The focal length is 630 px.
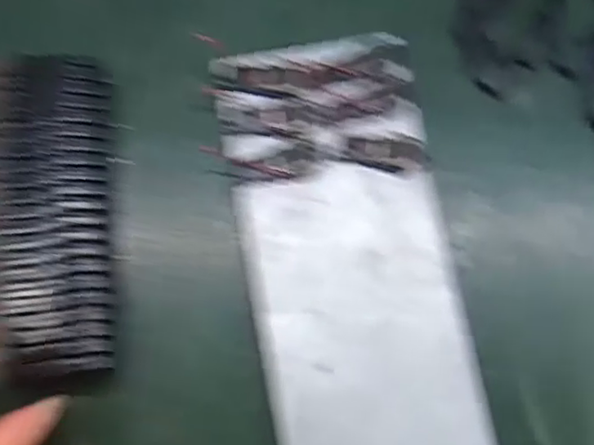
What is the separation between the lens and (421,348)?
0.243 meters

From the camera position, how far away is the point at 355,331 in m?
0.247

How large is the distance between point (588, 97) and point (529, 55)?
0.106ft

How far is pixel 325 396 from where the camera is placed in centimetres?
23.8

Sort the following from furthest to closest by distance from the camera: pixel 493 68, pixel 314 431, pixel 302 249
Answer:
pixel 493 68 → pixel 302 249 → pixel 314 431

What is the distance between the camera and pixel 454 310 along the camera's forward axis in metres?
0.249

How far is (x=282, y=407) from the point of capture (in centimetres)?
23.6

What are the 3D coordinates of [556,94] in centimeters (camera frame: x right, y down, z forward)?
(11.5, -5.5, 28.5)

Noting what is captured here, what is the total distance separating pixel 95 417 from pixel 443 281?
14.8 centimetres

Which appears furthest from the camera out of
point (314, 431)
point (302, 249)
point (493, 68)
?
point (493, 68)

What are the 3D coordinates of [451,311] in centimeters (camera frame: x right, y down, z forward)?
(6.3, 3.7, 24.9)

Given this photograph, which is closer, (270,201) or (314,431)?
(314,431)

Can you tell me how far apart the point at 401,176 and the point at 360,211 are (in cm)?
2.3

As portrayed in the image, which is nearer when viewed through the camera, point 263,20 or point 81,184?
point 81,184

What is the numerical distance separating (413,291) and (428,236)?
0.024 meters

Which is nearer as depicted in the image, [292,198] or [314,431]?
[314,431]

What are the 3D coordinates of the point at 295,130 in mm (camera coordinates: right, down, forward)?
(0, -37, 271)

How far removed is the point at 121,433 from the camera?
0.234 m

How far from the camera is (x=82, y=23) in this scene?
11.67 inches

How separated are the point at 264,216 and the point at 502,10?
0.149 m

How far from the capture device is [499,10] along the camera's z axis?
0.990ft

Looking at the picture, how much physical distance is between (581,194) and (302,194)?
12.1 centimetres

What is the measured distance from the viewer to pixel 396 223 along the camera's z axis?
261 millimetres
